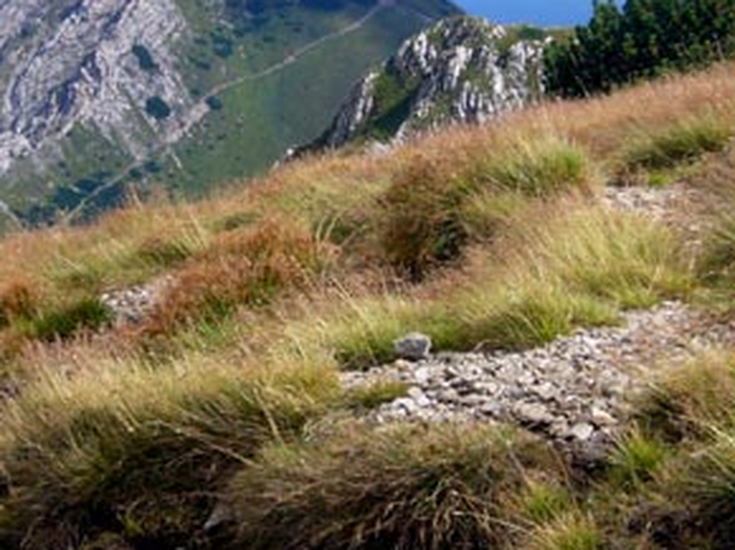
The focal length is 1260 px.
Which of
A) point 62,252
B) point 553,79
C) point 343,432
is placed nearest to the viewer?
point 343,432

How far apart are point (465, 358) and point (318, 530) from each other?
79.7 inches

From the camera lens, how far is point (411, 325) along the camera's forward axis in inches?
342

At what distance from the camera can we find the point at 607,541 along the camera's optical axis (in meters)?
5.59

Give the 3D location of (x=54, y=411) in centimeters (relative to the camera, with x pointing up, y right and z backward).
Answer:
(-85, -195, -785)

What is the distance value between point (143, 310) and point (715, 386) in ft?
22.9

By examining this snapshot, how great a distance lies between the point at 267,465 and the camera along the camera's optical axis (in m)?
6.80

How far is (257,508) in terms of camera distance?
261 inches

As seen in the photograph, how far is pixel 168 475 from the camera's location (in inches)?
288

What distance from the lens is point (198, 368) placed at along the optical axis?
26.4 ft

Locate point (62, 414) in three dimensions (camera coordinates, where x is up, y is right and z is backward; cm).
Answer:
(-85, -188, -778)

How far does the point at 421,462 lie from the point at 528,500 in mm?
614

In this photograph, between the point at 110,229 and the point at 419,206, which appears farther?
the point at 110,229

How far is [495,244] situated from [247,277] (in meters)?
2.28

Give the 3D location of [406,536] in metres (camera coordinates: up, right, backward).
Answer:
(-1.26, 0.18, -6.28)

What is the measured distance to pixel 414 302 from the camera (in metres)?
9.21

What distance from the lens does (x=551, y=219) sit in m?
10.5

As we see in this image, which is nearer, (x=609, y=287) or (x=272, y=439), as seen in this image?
(x=272, y=439)

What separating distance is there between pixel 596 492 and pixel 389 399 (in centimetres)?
167

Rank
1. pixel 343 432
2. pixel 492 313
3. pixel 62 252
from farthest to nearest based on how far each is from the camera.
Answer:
pixel 62 252 → pixel 492 313 → pixel 343 432

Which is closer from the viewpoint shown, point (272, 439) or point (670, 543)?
point (670, 543)

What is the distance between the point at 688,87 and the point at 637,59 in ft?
68.5

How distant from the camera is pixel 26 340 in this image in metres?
11.7
